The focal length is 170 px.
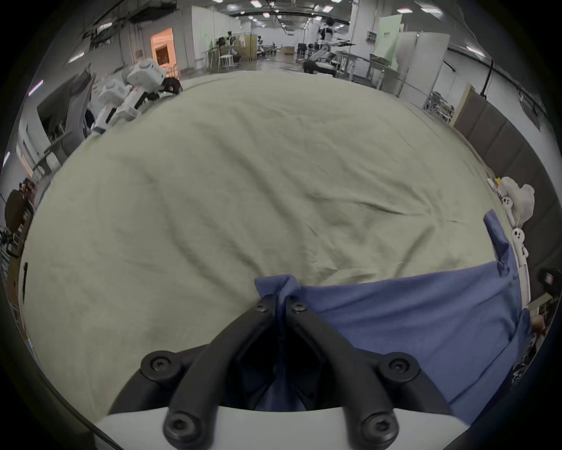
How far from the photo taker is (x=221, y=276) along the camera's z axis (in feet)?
0.320

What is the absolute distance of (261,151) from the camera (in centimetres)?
16.4

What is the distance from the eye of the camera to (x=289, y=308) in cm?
8.5

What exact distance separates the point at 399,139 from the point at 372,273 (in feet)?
0.888

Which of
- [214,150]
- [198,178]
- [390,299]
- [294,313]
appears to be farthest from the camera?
[214,150]

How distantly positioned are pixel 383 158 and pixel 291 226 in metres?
0.165

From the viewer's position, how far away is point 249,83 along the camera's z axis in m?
0.343

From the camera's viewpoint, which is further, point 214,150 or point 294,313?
point 214,150

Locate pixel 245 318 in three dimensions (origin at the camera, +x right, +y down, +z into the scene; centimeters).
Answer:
(-1.9, 4.8, 7.6)

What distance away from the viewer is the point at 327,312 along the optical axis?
0.328 feet

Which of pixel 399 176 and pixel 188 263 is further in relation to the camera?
pixel 399 176

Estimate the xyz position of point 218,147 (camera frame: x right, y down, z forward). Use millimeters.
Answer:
(-71, -88, 166)

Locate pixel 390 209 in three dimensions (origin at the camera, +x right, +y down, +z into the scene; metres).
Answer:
(0.102, -0.015, 0.135)

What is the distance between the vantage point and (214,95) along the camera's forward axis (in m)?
0.290

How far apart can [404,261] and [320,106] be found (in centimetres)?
29.5

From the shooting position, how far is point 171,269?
0.096m

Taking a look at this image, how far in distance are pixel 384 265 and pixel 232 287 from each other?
0.108 m

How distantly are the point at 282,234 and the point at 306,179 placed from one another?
0.060 m

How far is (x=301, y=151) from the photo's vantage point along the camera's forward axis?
0.551 feet

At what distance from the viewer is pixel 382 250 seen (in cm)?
11.3

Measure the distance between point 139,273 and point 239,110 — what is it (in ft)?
0.874

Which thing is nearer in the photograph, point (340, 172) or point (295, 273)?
point (295, 273)

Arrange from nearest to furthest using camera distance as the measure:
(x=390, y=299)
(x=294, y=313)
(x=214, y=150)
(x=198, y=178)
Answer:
(x=294, y=313) < (x=390, y=299) < (x=198, y=178) < (x=214, y=150)
